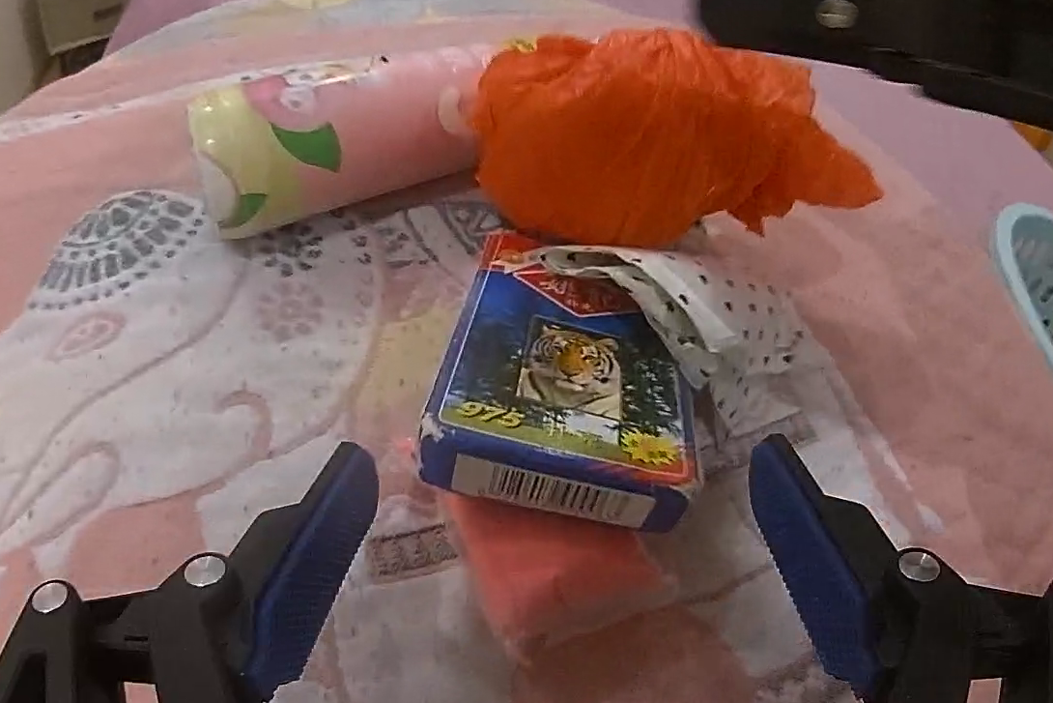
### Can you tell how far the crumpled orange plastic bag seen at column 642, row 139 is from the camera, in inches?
The crumpled orange plastic bag seen at column 642, row 139 sits about 6.1 inches away.

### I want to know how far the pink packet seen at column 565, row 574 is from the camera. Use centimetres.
It's roughly 12.0 centimetres from the lens.

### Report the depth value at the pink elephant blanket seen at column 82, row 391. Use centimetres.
Approximately 13.5 centimetres.

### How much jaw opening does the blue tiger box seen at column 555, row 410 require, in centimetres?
Maybe 5.9 centimetres.

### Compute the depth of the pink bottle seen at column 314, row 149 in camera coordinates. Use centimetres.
16.2 centimetres, roughly.

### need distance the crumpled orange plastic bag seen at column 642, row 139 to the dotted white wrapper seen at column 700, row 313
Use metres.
It's about 0.049 metres.

